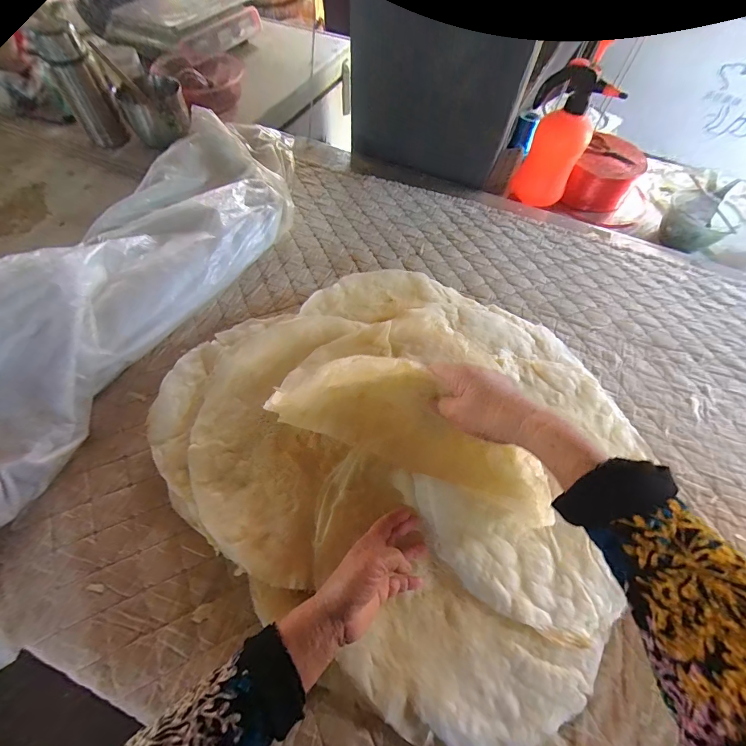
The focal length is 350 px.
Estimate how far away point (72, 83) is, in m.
0.72
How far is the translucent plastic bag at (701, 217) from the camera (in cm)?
85.9
